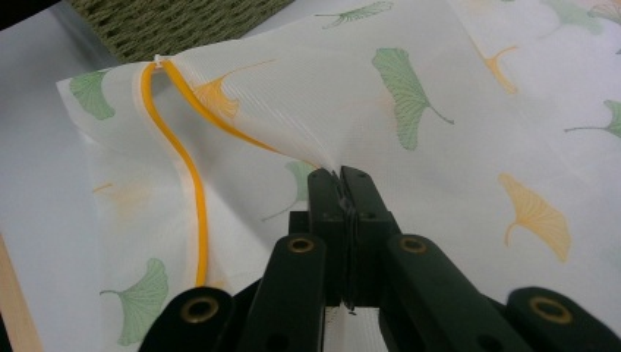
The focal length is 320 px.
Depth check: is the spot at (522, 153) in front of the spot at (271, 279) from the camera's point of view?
no
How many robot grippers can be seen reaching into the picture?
Just one
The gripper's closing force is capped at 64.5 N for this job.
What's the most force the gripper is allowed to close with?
64.5 N
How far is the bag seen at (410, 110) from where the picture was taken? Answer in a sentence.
The depth of the bag seen at (410, 110) is 254 millimetres.
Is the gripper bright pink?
No, it's black
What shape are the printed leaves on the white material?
They are fan-shaped, each with a thin stem.
